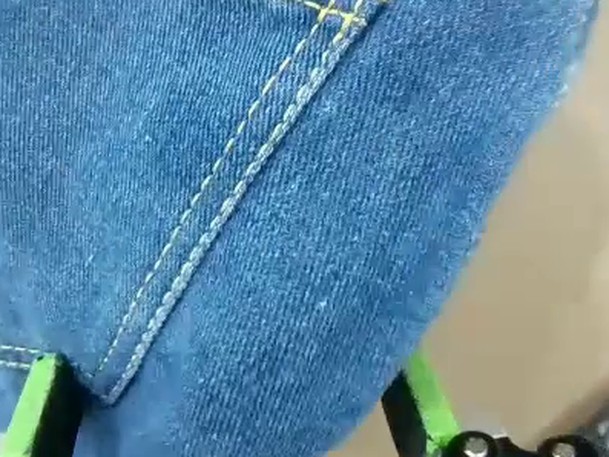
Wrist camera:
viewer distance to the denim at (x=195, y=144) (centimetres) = 9.5
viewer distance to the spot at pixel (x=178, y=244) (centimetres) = 9.9
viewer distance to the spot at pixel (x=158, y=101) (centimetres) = 9.7
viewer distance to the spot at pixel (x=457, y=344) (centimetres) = 21.4
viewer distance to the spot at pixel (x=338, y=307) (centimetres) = 9.4
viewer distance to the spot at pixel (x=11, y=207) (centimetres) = 10.8
